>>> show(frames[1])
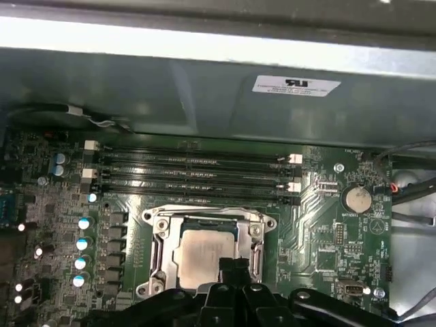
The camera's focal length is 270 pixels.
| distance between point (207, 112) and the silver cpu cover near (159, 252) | 11.4 centimetres |
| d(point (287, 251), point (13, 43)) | 20.0 centimetres |
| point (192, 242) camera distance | 19.8 centimetres |
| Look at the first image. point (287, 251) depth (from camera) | 20.7 centimetres |
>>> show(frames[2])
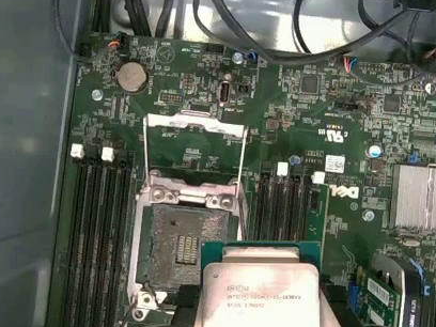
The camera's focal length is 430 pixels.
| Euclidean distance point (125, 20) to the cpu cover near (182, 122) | 9.1 centimetres |
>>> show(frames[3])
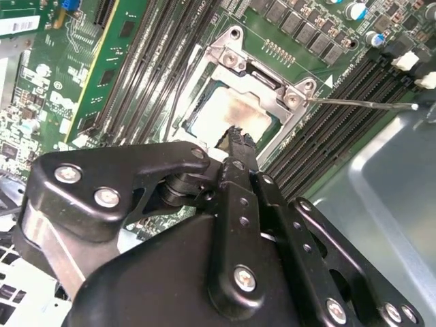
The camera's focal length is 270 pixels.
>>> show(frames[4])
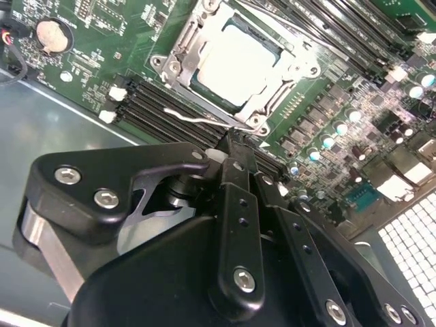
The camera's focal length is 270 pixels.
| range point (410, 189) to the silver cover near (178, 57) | 19.5 centimetres |
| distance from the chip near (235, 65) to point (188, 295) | 15.4 centimetres |
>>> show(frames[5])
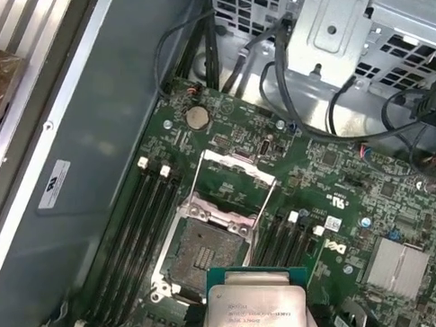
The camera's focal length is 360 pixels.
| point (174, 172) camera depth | 30.8 centimetres |
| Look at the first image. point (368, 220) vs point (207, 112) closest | Point (207, 112) |
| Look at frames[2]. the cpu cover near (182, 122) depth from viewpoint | 29.2 centimetres |
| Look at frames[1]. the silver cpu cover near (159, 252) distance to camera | 19.9 centimetres |
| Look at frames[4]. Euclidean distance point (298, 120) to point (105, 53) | 14.8 centimetres |
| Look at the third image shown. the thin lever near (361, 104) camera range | 12.7 centimetres |
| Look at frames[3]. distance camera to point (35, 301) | 22.4 centimetres |
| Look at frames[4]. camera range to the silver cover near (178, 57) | 18.2 centimetres |
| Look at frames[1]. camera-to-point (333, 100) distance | 11.5 centimetres |
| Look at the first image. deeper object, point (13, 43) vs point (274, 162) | Point (274, 162) |
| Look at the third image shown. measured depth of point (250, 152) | 15.0 centimetres |
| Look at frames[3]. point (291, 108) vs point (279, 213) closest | Point (279, 213) |
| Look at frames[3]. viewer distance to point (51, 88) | 17.9 centimetres |
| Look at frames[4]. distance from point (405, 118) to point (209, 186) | 17.5 centimetres |
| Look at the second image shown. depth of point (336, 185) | 29.0 centimetres |
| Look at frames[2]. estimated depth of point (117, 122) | 29.6 centimetres |
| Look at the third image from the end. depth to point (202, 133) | 18.4 centimetres |
